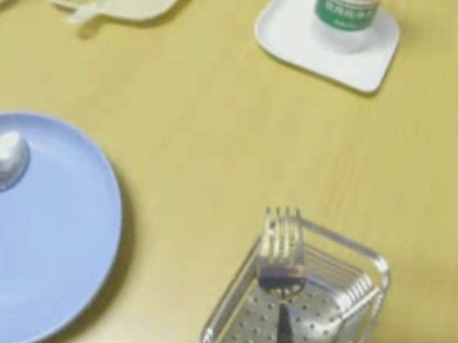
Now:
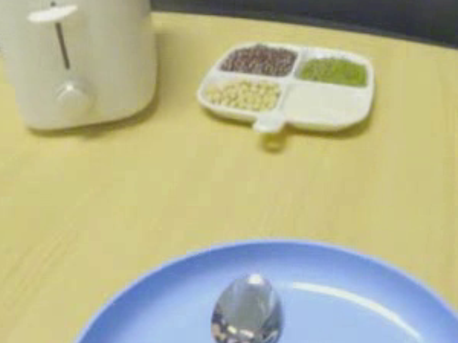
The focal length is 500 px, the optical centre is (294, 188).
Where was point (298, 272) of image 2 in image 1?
[43, 137]
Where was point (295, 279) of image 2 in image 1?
[40, 142]
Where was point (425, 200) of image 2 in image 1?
[178, 90]
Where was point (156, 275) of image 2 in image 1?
out of view
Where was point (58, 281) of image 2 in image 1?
out of view
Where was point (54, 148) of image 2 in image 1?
out of view
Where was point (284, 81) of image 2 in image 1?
out of view
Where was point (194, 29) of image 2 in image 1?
out of view
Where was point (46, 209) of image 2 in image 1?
out of view
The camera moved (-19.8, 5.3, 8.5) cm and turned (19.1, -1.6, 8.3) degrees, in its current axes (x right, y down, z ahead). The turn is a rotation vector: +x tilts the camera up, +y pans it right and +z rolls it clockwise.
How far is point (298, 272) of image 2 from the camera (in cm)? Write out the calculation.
Match in image 1: (43, 137)
Lens distortion: too large to triangulate
Estimated depth ≈ 29.5 cm
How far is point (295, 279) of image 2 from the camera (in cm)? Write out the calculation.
Match in image 1: (40, 142)
Lens distortion: too large to triangulate
Estimated depth ≈ 29.4 cm
